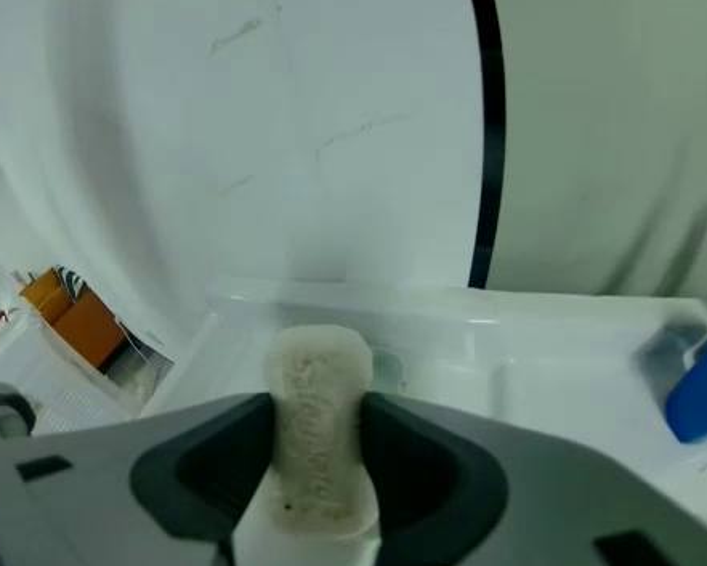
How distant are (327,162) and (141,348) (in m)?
1.615

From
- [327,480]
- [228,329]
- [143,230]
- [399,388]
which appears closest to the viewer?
[327,480]

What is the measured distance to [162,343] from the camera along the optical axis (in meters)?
0.782

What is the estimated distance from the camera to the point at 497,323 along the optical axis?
16.9 cm

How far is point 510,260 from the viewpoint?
25.3 cm

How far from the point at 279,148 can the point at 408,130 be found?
0.085 m

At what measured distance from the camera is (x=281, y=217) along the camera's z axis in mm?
186

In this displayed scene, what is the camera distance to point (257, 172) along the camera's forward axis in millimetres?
162

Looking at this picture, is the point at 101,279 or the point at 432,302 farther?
the point at 101,279

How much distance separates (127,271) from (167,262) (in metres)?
0.275

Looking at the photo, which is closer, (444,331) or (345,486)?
(345,486)

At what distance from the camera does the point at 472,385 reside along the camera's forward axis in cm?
16.9

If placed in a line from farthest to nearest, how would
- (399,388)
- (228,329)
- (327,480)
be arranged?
(228,329), (399,388), (327,480)

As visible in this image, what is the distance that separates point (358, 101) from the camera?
0.376ft

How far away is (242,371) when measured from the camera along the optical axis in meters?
0.207

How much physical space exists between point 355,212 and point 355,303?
0.075 metres

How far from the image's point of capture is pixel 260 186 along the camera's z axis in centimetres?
17.1

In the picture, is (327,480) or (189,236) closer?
(327,480)

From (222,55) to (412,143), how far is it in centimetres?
13.6

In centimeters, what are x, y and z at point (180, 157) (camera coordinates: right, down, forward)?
(-15.5, -11.6, 17.0)

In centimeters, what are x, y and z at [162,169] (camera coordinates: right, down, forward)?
(-19.1, -11.8, 18.5)

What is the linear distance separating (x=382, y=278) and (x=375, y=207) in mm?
61

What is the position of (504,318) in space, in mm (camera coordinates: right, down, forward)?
(111, 26, 168)
